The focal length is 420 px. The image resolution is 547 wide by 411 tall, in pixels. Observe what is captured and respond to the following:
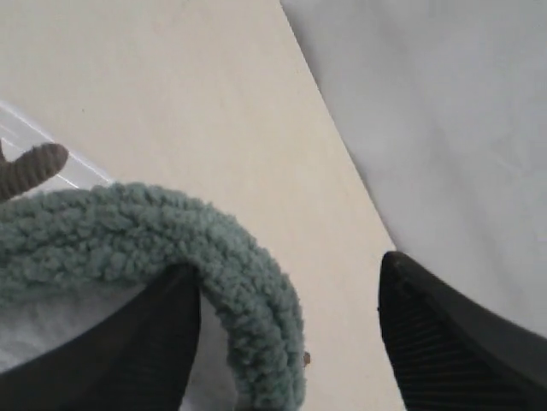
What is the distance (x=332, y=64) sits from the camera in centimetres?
53.8

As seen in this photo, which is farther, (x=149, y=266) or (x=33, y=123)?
(x=33, y=123)

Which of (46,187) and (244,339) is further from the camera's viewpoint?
(46,187)

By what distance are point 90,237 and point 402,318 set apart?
8.3 cm

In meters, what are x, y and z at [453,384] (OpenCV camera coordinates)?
(0.032, 0.035, 0.075)

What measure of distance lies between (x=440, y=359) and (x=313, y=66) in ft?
1.684

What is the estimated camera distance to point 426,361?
0.291 ft

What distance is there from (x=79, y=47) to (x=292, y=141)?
246 millimetres

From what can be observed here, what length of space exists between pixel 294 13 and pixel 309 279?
33.5 cm

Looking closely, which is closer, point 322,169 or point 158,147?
point 158,147

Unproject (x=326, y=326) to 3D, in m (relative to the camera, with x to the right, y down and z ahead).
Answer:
(0.056, 0.146, 0.448)

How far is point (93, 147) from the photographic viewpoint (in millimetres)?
333

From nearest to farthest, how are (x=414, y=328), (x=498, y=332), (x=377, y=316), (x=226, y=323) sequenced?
(x=498, y=332) < (x=414, y=328) < (x=226, y=323) < (x=377, y=316)

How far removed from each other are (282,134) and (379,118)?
0.129 metres

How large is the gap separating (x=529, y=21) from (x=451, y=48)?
72mm

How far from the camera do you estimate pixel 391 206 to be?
567 millimetres

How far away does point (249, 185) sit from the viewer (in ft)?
1.430

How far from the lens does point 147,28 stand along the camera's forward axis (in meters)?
0.398

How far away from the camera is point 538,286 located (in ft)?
1.598

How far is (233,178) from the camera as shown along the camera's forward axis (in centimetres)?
42.3

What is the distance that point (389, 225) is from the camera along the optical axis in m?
0.580

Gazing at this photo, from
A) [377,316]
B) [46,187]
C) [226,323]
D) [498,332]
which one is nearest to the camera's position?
[498,332]

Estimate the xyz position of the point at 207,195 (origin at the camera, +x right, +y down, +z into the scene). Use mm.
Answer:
(-62, 7, 395)
